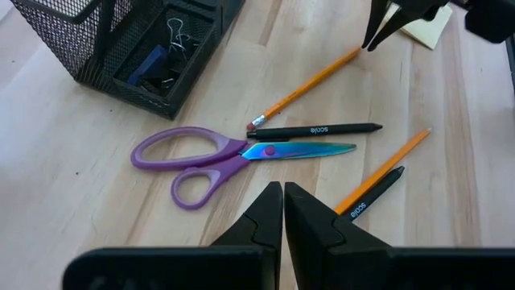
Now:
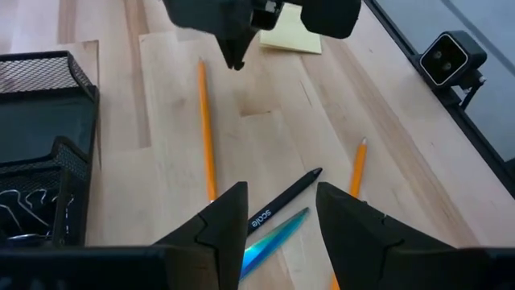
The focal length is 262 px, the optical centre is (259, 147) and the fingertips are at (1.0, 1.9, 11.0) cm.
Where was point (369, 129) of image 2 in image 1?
[439, 124]
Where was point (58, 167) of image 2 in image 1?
[211, 21]
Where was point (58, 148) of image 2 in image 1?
[218, 7]
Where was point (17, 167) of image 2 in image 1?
[191, 6]
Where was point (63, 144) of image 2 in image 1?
[220, 7]
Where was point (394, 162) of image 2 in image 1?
[445, 158]
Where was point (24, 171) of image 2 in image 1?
[192, 12]
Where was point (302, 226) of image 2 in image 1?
[343, 154]
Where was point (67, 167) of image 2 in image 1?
[214, 25]
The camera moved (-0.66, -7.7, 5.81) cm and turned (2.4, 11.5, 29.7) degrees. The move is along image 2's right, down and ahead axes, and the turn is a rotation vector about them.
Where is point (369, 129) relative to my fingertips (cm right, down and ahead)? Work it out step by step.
Match in image 1: (439, 124)
Lens distortion: small
Without the rotation = (439, 124) rotated by (-2.4, -11.5, -29.7) degrees = (344, 72)
Parallax in y = 72 - 129 = -57 px
Pixels from centre = 72 - 147 = -75 px
Depth = (focal length * move down - pixels from centre * move ahead) / parallax = (262 * (-7.7) - (-75) * 5.81) / (-57) = (-2017.4 - (-435.75)) / (-57) = -1581.65 / (-57) = 27.7 cm
Right of the camera = (x - centre x) * depth / focal length = (369 - 259) * 27.7 / 262 = 11.6 cm
Down from the camera = (y - centre y) * depth / focal length = (129 - 147) * 27.7 / 262 = -1.9 cm
Offset = (right, down, depth) - fingertips = (11.6, -1.9, 27.7) - (1.0, 1.9, 11.0) = (10.6, -3.8, 16.7) cm
Between the fingers? no
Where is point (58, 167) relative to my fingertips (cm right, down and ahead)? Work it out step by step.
Match in image 1: (211, 21)
Lens distortion: small
Without the rotation = (211, 21) rotated by (-2.4, -11.5, -29.7) degrees = (99, 81)
Parallax in y = 81 - 167 = -86 px
Pixels from centre = 81 - 147 = -66 px
Depth = (focal length * move down - pixels from centre * move ahead) / parallax = (262 * (-7.7) - (-66) * 5.81) / (-86) = (-2017.4 - (-383.46)) / (-86) = -1633.94 / (-86) = 19.0 cm
Right of the camera ≈ -14.8 cm
Down from the camera ≈ 1.5 cm
Offset = (right, down, depth) - fingertips = (-14.8, 1.5, 19.0) - (1.0, 1.9, 11.0) = (-15.8, -0.4, 8.0) cm
Between the fingers? no
